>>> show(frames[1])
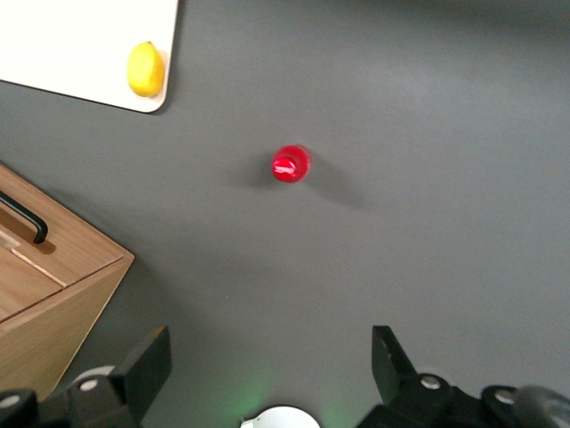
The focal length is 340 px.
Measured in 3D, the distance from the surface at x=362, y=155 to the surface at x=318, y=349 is 37 centimetres.
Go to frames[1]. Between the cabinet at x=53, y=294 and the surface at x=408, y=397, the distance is 51 centimetres.
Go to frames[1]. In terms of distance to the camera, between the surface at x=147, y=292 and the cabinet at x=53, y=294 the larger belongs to the surface at x=147, y=292.
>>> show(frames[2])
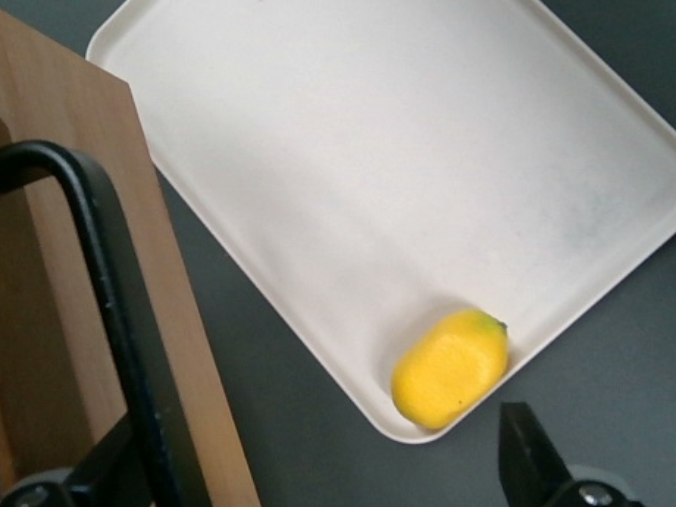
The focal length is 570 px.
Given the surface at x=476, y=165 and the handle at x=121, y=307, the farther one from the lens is the surface at x=476, y=165.
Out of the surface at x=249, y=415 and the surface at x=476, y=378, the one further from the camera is the surface at x=249, y=415.
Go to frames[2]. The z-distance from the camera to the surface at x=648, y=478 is 35 centimetres.
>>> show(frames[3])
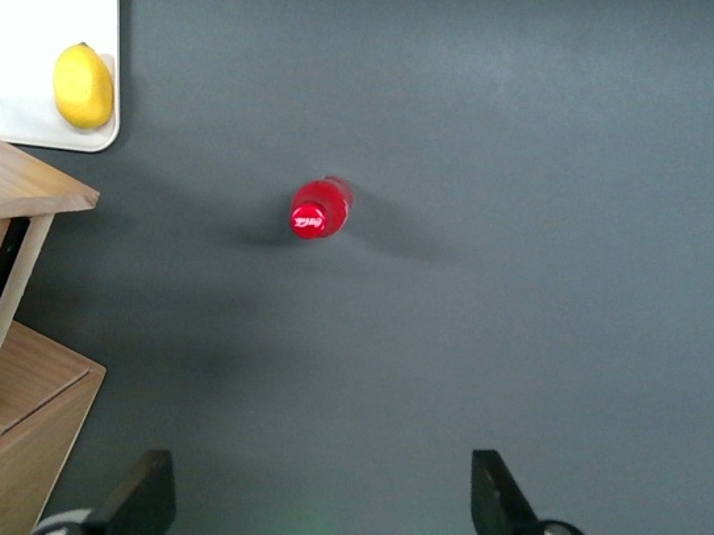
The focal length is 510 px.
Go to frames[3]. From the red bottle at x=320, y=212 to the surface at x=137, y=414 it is 43 centimetres.
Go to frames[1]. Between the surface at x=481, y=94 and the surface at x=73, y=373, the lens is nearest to the surface at x=481, y=94.
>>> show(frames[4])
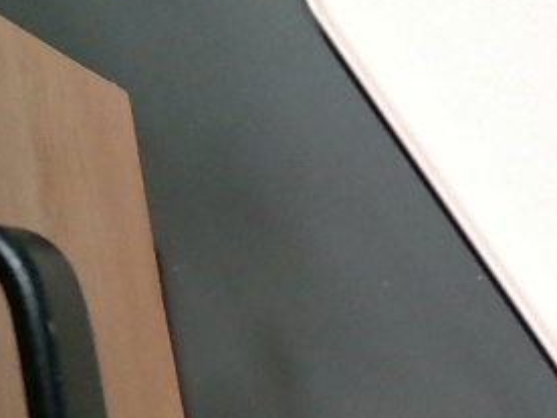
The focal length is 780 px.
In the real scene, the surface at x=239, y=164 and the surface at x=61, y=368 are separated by 30 centimetres, point to point.
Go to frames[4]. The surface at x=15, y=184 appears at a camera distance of 23 centimetres.
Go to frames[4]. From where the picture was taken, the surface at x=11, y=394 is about 18 centimetres away.
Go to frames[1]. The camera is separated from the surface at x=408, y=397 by 9 centimetres.
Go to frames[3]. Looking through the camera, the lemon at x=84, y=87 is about 51 centimetres away.
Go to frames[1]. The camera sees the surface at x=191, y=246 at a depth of 63 centimetres.
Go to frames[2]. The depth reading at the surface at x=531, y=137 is 36 centimetres.
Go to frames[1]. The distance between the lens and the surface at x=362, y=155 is 57 centimetres.
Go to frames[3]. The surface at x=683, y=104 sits 54 centimetres from the camera.
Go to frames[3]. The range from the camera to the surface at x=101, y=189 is 58 centimetres.
